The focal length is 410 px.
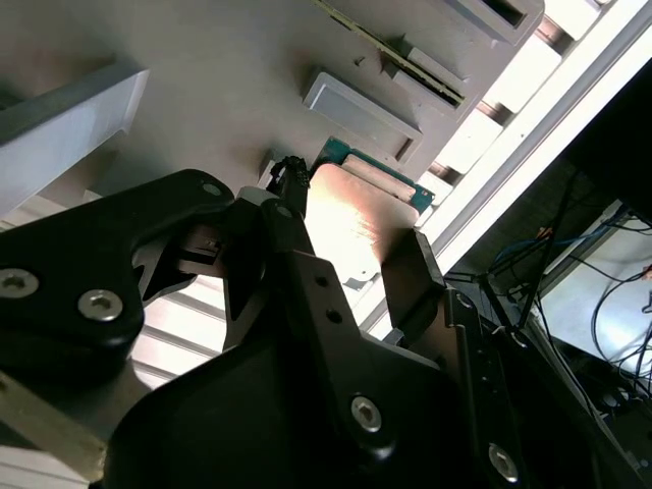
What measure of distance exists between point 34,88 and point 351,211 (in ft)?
0.535

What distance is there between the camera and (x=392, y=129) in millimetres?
191

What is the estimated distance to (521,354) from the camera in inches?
4.23

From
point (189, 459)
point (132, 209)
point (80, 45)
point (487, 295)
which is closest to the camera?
point (189, 459)

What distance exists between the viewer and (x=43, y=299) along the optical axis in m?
0.062

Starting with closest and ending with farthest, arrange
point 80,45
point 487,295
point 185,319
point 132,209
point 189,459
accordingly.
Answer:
point 189,459 < point 132,209 < point 80,45 < point 185,319 < point 487,295

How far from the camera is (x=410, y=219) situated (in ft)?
0.499

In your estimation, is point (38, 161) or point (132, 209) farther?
point (38, 161)

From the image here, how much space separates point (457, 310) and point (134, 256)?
8.4 cm

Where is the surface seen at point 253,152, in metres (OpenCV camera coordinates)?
(-0.037, -0.046, 0.206)

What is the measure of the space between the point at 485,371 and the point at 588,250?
48.24 inches

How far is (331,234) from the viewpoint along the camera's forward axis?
0.504ft

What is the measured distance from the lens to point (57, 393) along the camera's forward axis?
0.200 ft

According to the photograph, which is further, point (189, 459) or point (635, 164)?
point (635, 164)

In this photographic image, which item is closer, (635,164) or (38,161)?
(38,161)

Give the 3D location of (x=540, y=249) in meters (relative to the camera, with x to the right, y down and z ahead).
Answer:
(0.623, 0.022, 1.158)

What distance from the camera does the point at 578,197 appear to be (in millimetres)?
1153

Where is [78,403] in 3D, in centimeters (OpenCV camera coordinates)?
(-3.8, 2.5, 6.1)

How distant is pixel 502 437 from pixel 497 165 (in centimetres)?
17.8

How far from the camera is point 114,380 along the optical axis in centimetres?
6.7

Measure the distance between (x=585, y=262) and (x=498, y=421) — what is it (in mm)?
1261

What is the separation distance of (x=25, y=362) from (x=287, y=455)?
0.042m

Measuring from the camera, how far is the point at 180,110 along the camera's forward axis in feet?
0.636
